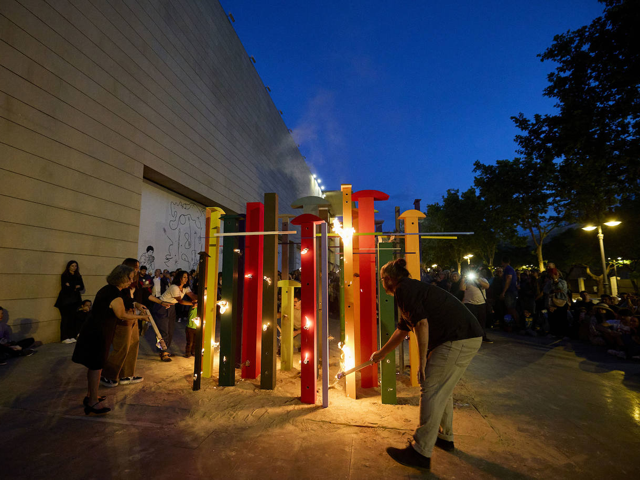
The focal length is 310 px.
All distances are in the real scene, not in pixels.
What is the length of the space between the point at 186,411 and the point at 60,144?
21.7 ft

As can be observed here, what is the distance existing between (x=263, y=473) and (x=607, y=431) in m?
3.53

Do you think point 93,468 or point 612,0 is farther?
point 612,0

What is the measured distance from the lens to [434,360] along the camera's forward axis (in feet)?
9.14

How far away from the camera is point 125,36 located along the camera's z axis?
27.6 feet

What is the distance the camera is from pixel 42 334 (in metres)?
6.38

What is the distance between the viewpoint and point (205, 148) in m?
12.5

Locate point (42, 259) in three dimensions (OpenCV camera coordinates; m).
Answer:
(-5.85, 0.40, 6.33)

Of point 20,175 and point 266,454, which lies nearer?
point 266,454

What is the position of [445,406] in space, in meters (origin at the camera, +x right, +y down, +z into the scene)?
(1.16, 1.55, 2.91)

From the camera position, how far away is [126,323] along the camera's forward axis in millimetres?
4364

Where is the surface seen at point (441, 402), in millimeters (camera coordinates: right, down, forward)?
(1030, 1385, 2670)

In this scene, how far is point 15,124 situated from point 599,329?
43.2 feet

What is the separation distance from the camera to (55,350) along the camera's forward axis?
237 inches

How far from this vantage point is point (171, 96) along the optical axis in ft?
34.0

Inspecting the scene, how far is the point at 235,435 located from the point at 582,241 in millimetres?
36827

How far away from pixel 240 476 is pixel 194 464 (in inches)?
17.9

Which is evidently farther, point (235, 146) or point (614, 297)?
point (235, 146)

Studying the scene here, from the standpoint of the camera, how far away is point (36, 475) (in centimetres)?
232

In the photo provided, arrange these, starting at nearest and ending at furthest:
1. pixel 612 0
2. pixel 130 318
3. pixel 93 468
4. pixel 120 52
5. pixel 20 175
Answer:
pixel 93 468 < pixel 130 318 < pixel 20 175 < pixel 120 52 < pixel 612 0

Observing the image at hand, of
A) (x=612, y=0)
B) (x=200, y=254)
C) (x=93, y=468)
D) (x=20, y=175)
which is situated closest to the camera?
(x=93, y=468)

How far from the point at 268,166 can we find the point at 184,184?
9.60 metres

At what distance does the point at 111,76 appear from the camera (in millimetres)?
7943
